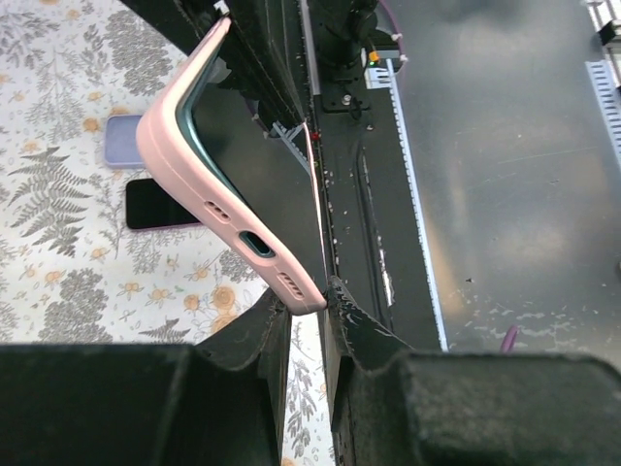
Q: Which one is closer to the lens, the spot at pixel 342,110 or the spot at pixel 154,284, in this image?
A: the spot at pixel 154,284
Q: For the spot at pixel 443,213 and the spot at pixel 298,416, how much farther from the camera is the first (centimeters)? No need to be exact.
A: about 8 cm
Q: So how far is the spot at pixel 578,148 from the spot at pixel 298,416 (centimeters)? No need to be exact.
A: about 57 cm
Q: Can you estimate how far the spot at pixel 443,213 is from the spot at pixel 342,110 (centimeters)? No need to be exact.
A: about 21 cm
Q: Compute the depth of the spot at pixel 551,281 in camera coordinates. In centimeters, please. No need to be exact.
A: about 52 cm
